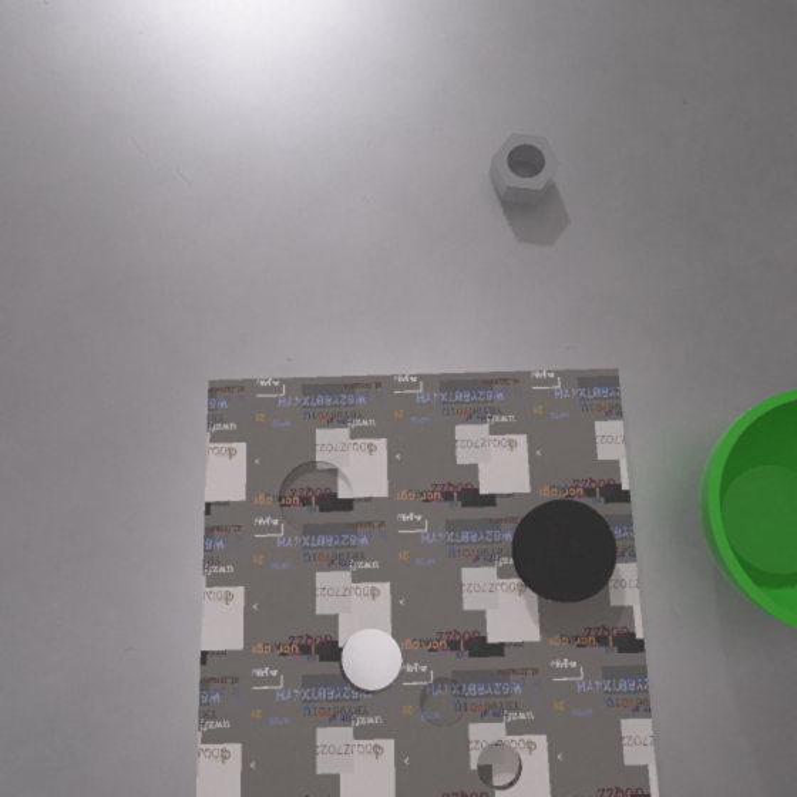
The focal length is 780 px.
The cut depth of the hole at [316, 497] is 0.3cm.
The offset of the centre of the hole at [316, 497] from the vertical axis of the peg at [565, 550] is 12.2cm.
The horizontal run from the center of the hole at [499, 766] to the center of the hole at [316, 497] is 15.0cm.
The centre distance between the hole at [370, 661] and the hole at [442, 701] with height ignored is 3.8cm.
